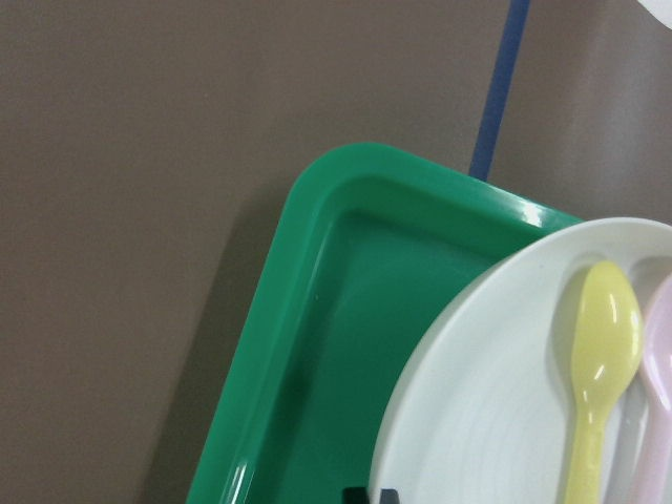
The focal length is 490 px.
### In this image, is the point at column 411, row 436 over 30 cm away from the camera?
No

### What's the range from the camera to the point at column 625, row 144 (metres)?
About 0.26 m

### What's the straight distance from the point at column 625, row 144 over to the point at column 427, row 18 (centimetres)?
About 13 cm

